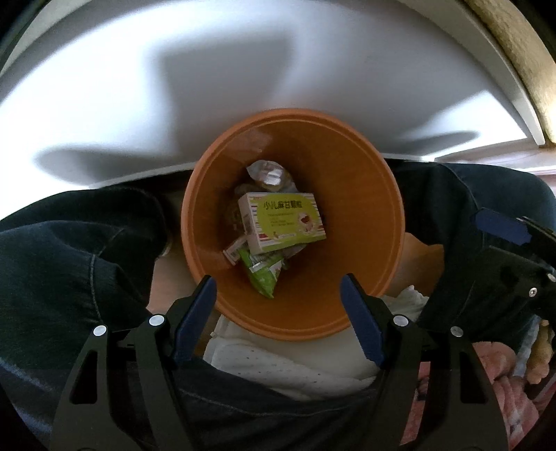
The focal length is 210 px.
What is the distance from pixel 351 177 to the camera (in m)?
0.273

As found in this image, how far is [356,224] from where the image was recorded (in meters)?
0.300

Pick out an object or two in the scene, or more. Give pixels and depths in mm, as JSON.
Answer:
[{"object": "orange waste bin", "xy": [368, 264], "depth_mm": 258}, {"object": "green wrapper", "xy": [262, 274], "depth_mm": 292}]

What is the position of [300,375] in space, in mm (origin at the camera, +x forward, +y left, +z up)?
(180, -21, -155)

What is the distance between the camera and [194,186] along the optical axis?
0.569 feet

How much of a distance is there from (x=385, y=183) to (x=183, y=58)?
23.5cm

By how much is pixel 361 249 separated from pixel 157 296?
1.296ft

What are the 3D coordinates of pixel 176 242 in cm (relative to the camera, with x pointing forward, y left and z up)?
(39.0, 20.5, -3.3)

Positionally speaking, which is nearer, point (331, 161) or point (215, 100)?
point (215, 100)

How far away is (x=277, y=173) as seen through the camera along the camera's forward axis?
301mm

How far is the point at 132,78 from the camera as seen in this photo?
0.311 feet

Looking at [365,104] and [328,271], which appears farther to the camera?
[328,271]

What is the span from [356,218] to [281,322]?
182mm

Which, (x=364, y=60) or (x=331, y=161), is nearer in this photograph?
(x=364, y=60)

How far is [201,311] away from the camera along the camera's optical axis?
0.091 m

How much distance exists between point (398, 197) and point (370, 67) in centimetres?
14.8

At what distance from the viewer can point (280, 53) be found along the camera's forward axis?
11.1 centimetres

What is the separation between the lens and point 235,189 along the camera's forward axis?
0.321m
